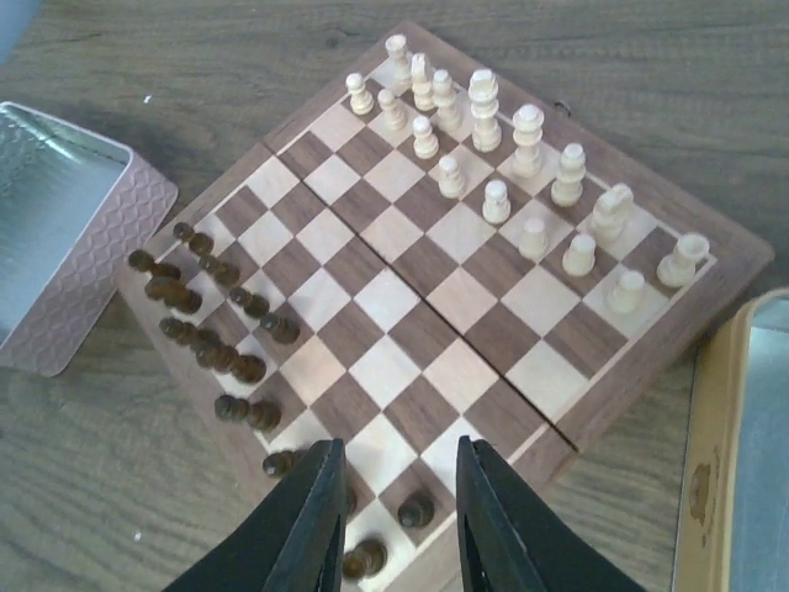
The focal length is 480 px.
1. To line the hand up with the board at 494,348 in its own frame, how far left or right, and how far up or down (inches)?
right 2.0, then down 2.4
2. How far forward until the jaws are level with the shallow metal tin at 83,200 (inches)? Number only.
12.7
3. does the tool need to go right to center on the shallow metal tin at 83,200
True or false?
false
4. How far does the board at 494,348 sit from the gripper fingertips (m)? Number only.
0.169
